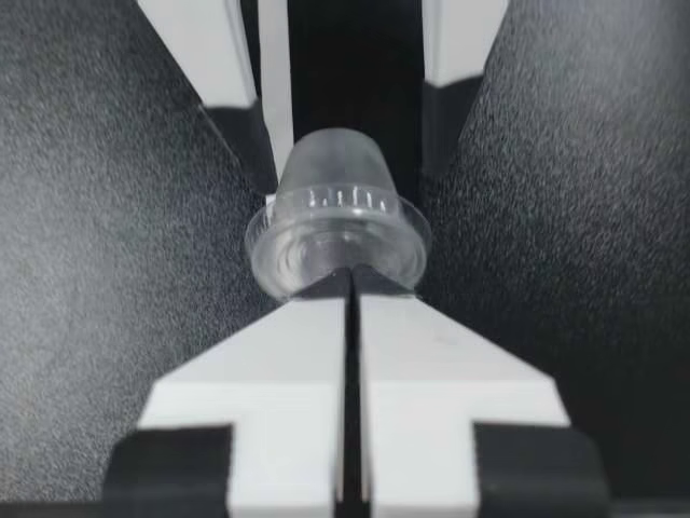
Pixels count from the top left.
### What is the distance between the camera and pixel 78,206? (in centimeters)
20 centimeters, roughly.

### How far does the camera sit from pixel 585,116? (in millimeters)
I'd estimate 201 millimeters.

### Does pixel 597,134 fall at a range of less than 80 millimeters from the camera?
No.

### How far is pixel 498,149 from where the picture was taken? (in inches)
Roughly 8 inches from the viewpoint.

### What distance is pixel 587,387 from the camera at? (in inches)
Estimated at 7 inches.

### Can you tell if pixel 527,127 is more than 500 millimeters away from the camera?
No.

